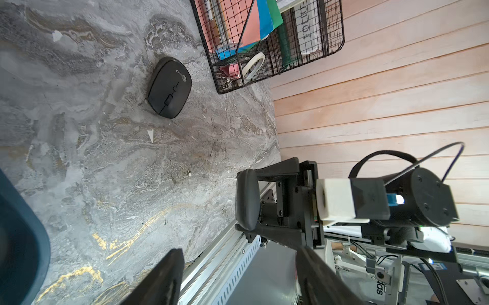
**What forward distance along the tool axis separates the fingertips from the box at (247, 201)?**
5.7 cm

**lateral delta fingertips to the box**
0.7 cm right

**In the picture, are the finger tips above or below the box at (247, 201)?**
below

